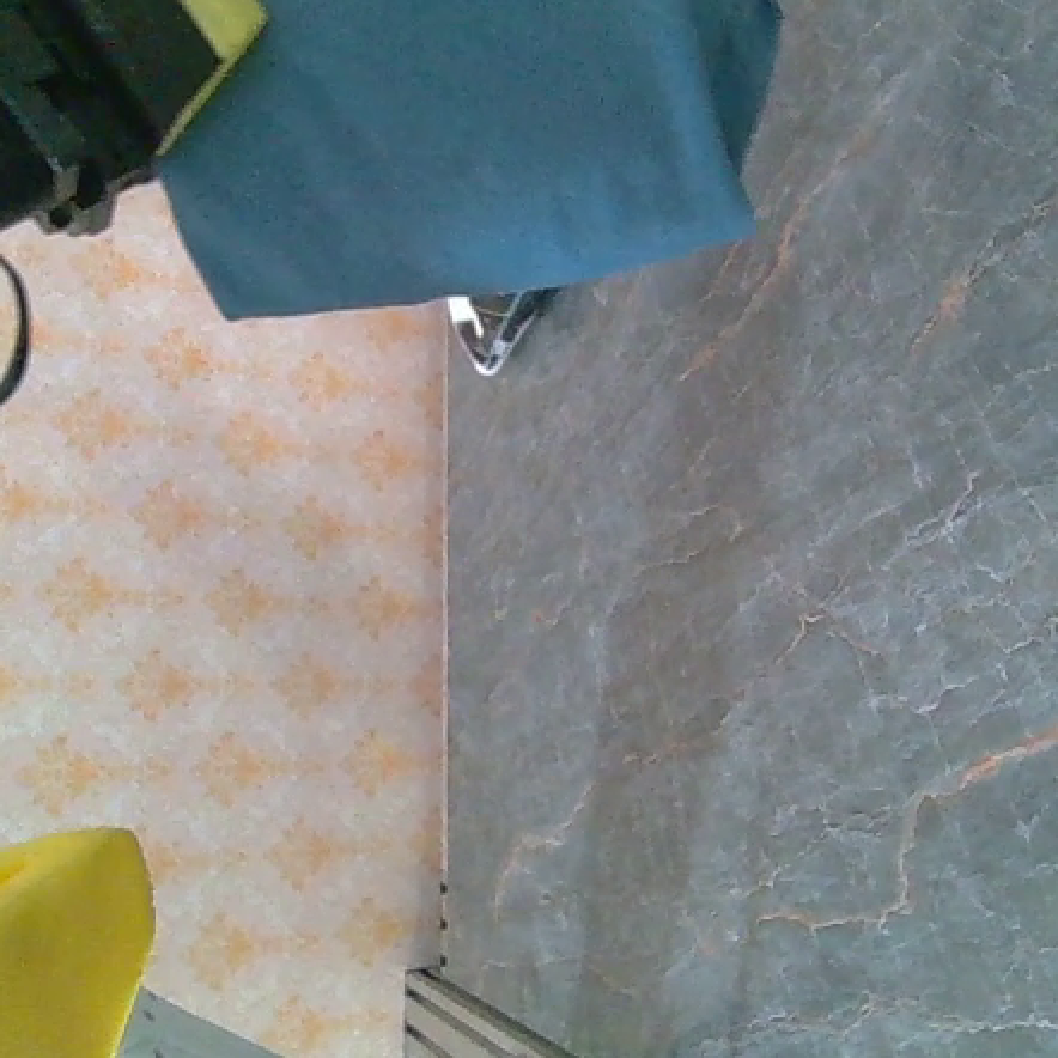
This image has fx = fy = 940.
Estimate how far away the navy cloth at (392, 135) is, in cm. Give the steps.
Actual span ≈ 20.5 cm
Edges: (185, 135), (750, 135)
Span in the image = 750 - 185 = 565 px
Depth = focal length × actual span / span in the image = 940 × 20.5 / 565 = 34.1 cm
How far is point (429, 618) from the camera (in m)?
0.894
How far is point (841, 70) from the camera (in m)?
0.430
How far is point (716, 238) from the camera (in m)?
0.357
